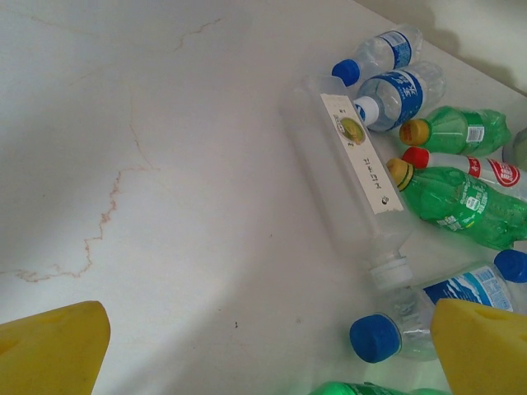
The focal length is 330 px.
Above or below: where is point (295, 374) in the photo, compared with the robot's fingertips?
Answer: In the photo, point (295, 374) is below the robot's fingertips.
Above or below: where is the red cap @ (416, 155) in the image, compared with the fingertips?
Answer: The red cap @ (416, 155) appears above the fingertips in the image.
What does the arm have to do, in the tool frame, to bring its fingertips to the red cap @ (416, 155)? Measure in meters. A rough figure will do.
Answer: The gripper should go 0.17 m right, 0.04 m down and 0.28 m forward.
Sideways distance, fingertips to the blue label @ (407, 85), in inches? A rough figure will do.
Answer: 6 in right or so.
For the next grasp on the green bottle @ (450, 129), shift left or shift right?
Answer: My answer: right.
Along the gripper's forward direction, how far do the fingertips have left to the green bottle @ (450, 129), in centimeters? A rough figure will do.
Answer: I'd say 30 cm.
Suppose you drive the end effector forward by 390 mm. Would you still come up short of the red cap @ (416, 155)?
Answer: no
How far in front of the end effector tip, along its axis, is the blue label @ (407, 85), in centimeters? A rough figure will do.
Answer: 30 cm ahead.
